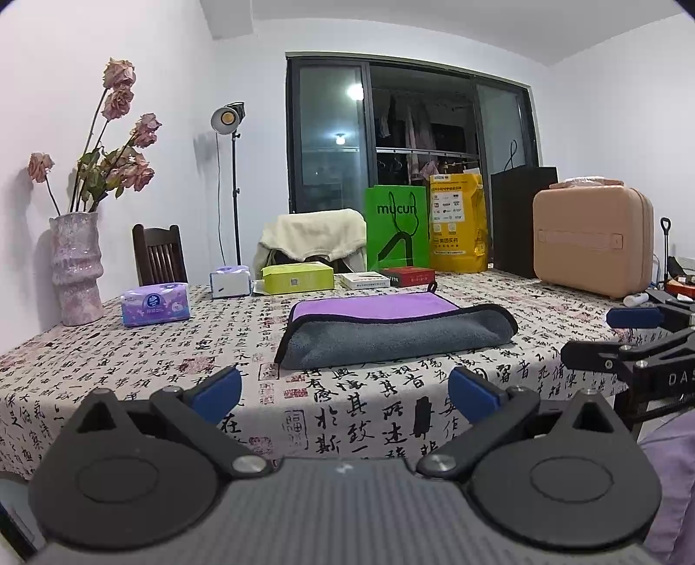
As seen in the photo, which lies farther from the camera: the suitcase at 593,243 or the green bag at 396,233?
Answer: The green bag.
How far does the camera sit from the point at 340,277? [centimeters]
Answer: Approx. 89.1 centimeters.
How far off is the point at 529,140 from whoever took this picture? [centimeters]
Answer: Approx. 255.3 centimeters.
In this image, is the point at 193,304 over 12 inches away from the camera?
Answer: Yes.
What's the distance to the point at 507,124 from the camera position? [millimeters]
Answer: Approx. 2525 millimeters.
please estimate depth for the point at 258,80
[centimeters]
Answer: Approx. 203.5 centimeters.
